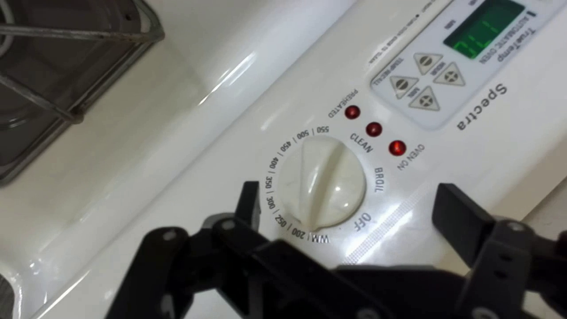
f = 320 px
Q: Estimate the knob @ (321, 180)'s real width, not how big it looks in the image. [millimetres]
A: 51
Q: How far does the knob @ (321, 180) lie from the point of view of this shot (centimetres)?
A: 18.2
